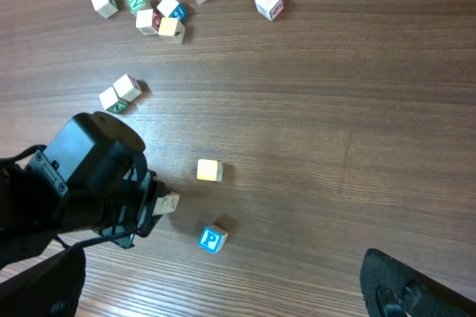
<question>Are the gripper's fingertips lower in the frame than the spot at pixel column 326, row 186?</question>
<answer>yes</answer>
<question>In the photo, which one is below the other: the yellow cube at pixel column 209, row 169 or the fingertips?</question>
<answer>the fingertips</answer>
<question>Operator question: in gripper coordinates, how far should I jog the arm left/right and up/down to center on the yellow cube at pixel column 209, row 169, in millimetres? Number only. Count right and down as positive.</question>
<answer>-22, 122</answer>
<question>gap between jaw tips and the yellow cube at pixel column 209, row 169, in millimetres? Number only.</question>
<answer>331</answer>
